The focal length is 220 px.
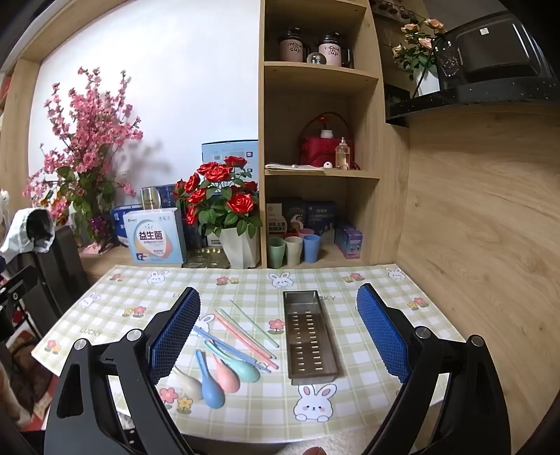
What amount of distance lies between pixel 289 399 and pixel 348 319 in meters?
0.28

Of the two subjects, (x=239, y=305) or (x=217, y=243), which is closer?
(x=239, y=305)

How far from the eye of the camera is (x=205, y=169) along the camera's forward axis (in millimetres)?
681

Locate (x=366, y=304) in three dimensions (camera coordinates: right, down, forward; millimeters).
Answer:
(47, 37, 101)

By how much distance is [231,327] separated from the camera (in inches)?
19.73

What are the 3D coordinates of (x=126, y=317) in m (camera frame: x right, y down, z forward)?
(-0.440, 0.248, 0.488)

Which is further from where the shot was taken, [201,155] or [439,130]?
[201,155]

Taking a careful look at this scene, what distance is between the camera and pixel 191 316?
98 millimetres

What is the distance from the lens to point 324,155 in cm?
85.2

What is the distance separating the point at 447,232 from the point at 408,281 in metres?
0.25

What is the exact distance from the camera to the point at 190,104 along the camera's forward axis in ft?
2.95

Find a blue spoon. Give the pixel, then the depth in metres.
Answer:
[210,383], 0.331 metres

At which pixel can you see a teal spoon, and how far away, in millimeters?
(242, 366), 370 millimeters

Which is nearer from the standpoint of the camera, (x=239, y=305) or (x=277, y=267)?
(x=239, y=305)

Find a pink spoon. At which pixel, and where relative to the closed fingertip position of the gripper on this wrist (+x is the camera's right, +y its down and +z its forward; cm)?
(227, 375), offset (-9.6, 24.2, 21.9)

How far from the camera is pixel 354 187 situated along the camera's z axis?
36.82 inches

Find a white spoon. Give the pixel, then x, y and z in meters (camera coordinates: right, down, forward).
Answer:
(187,382), at (-0.177, 0.300, 0.331)

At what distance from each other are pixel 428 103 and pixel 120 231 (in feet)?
4.87

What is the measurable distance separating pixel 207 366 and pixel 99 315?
0.41 meters

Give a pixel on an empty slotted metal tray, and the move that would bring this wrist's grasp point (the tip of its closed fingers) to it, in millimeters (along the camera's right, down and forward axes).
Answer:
[310, 336], offset (81, 212, 345)

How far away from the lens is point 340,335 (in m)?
0.47

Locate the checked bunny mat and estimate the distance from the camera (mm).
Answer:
[354, 354], 407 mm

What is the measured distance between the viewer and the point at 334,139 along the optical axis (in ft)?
2.74
